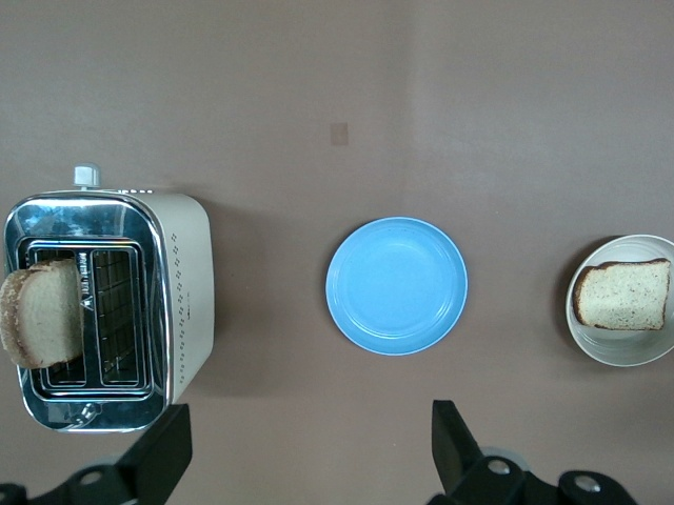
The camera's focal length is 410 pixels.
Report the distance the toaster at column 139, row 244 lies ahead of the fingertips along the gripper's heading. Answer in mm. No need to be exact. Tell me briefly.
About 230 mm.
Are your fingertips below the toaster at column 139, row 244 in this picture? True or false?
True.
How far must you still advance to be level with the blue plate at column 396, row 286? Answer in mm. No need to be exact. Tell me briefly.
Approx. 422 mm.
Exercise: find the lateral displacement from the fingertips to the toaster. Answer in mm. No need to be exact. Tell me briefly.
Best guess: 183 mm left.
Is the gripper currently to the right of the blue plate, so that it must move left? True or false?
False.
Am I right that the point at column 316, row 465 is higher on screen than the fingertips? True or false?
False.
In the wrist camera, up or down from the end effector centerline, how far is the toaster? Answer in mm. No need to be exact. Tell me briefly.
About 54 mm up.
